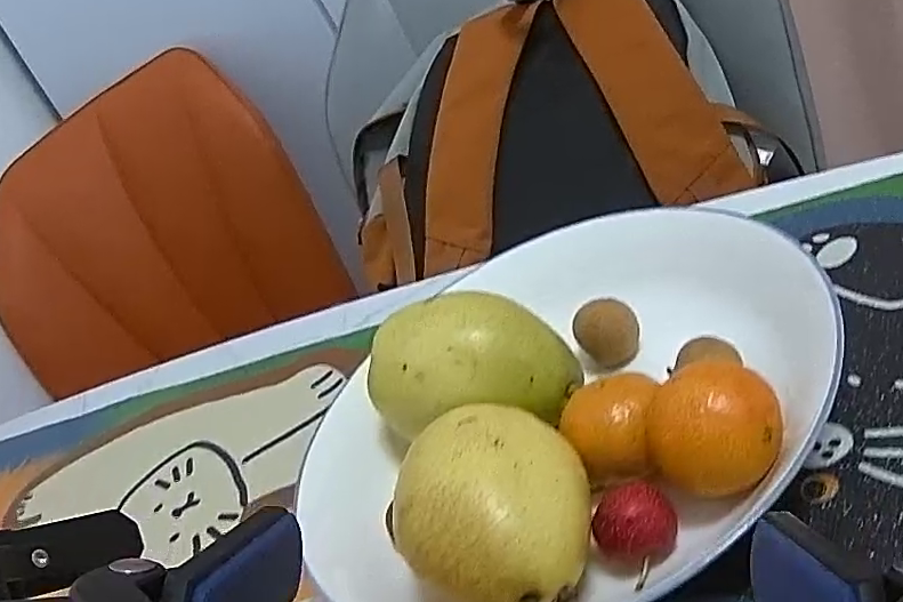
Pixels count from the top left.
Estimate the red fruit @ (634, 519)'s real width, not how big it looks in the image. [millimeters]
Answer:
25 mm
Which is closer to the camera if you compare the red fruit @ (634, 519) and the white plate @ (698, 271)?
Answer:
the red fruit
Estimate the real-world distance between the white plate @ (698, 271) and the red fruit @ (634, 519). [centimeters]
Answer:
12.0 cm
